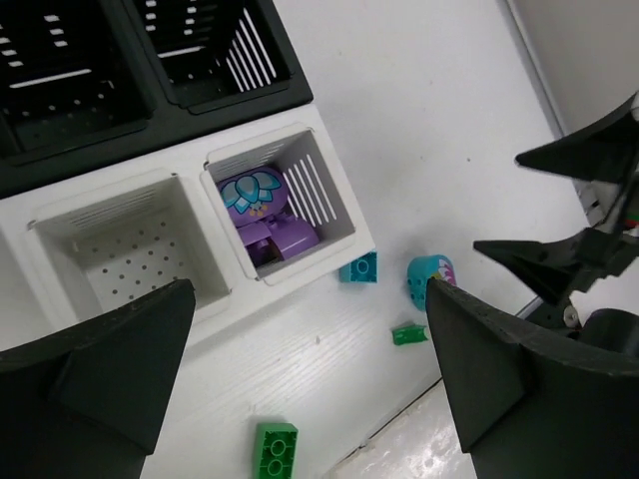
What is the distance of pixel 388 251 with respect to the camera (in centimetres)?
42.6

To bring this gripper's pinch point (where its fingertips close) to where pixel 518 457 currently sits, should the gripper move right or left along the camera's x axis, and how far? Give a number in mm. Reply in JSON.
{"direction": "right", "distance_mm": 47}

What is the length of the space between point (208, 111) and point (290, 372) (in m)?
0.24

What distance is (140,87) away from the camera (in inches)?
8.49

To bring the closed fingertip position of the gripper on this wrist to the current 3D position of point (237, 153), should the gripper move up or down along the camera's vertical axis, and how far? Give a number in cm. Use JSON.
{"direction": "up", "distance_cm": 7.1}

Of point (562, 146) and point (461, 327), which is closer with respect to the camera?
point (461, 327)

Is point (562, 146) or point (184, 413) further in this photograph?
point (184, 413)

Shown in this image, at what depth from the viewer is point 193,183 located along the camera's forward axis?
22.2cm

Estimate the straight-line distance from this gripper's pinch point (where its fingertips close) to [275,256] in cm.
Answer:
14.9

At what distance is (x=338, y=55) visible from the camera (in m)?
0.43

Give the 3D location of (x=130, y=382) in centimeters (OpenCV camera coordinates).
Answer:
(-5.1, 3.7, 10.3)

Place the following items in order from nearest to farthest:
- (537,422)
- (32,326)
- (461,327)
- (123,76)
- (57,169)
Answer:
(537,422) < (461,327) < (57,169) < (123,76) < (32,326)

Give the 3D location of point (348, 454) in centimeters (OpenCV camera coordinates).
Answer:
(2.6, 20.7, 38.4)

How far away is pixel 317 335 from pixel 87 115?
27.2 centimetres

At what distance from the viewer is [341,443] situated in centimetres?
38.2

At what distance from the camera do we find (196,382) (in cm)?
33.3

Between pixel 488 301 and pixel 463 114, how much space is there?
0.779ft

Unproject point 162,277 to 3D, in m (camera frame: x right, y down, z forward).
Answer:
(-0.127, 0.026, 0.308)

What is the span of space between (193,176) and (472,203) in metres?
0.37

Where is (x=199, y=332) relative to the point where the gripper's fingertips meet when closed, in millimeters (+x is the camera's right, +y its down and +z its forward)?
(-63, 33, 67)

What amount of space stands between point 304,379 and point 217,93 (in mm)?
275

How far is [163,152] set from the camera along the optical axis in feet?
0.71

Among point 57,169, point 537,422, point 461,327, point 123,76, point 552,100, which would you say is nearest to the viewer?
point 537,422

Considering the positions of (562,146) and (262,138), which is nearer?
(262,138)

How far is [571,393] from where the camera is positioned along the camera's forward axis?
63mm

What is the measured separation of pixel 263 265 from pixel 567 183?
497 mm

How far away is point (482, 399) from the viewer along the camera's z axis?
0.10m
